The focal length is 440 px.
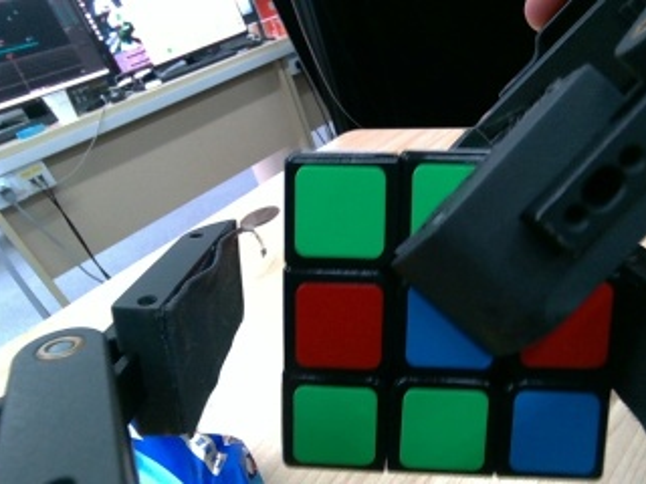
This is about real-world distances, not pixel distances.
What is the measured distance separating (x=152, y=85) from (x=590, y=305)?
179.6cm

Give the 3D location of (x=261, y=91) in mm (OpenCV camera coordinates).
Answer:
(-249, -618, 1820)

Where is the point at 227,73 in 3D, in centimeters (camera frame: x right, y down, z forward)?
(-36.0, -64.0, 168.8)

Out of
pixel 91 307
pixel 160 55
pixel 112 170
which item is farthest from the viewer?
pixel 160 55

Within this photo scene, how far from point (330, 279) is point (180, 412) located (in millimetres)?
35

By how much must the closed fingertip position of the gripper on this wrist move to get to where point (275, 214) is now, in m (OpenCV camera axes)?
(-0.070, -0.033, 0.391)

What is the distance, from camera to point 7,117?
1601 mm

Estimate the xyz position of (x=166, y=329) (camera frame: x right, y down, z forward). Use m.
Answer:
(-0.026, 0.014, 0.074)

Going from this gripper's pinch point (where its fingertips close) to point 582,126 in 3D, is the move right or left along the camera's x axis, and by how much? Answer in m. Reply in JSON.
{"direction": "right", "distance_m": 0.018}

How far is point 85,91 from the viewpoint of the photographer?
5.172ft

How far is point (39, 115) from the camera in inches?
62.13

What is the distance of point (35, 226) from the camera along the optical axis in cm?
140.3

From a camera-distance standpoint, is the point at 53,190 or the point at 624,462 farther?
the point at 53,190

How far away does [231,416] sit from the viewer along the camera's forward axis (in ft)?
0.867

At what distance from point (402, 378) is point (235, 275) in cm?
4.8

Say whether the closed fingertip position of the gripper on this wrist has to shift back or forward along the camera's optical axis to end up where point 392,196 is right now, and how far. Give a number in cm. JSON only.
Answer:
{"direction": "back", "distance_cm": 4.0}

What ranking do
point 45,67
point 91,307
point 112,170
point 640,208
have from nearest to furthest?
point 640,208
point 91,307
point 112,170
point 45,67

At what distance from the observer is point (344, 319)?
7.4 centimetres

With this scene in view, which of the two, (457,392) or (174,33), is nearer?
(457,392)

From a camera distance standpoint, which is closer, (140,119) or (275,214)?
(275,214)

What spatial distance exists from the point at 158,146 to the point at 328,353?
5.463ft

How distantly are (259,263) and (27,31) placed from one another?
1.748 meters

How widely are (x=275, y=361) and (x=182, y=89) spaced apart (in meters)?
1.517

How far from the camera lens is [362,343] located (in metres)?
0.075

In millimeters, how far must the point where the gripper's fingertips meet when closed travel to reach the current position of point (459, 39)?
1243

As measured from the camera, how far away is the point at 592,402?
70mm

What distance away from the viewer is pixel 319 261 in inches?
2.92
